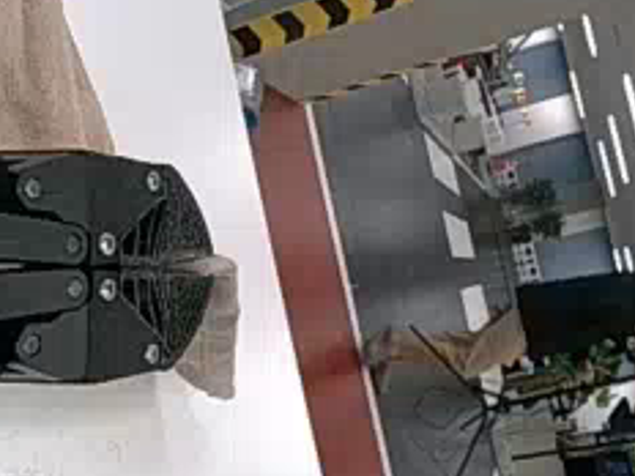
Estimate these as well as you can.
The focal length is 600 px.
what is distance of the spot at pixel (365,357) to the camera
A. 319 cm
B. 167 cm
A

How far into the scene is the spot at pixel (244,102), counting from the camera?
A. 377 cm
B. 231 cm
B

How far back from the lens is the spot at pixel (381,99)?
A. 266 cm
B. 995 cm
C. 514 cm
C

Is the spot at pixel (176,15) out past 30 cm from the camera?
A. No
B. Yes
B

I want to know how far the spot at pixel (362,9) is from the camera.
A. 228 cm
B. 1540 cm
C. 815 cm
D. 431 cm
A

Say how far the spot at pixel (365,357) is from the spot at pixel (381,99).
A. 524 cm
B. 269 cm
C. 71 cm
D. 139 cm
B

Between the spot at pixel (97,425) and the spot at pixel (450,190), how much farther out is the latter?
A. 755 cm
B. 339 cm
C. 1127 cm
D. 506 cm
A

